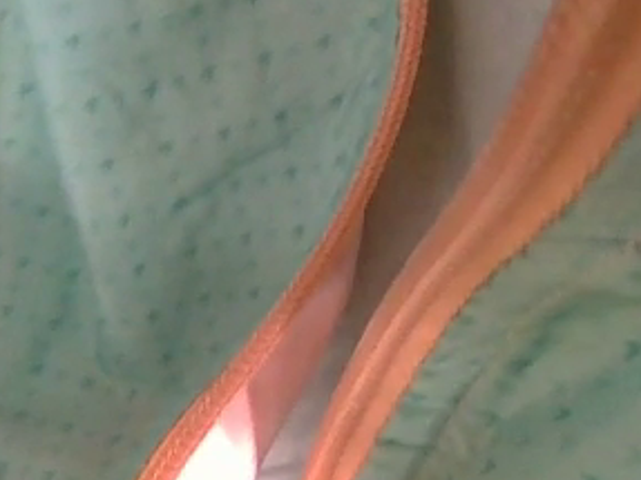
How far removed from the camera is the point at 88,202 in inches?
5.10

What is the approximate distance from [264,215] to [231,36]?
0.029 m

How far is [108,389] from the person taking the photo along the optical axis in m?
0.143

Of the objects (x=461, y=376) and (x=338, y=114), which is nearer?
(x=461, y=376)

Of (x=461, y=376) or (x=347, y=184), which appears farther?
(x=347, y=184)

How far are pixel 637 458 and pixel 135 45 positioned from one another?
0.090 m

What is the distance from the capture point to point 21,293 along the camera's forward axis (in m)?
0.150

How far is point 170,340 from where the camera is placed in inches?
5.29

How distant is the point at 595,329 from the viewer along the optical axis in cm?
10.3

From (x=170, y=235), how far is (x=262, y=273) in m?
0.020

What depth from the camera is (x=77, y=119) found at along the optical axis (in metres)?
0.128

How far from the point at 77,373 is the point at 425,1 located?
0.270 ft

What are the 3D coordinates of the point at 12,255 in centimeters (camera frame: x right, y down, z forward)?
(-5.4, 0.3, 15.1)

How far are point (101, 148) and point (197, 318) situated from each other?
29 millimetres

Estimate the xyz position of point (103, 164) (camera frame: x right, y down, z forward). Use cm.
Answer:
(-3.2, -1.1, 12.8)

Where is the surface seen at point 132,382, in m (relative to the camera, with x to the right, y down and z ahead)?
(-0.030, 0.023, 0.140)

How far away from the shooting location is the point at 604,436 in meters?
0.103

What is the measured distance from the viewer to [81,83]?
5.04 inches

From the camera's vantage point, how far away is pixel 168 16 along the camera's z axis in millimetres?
135
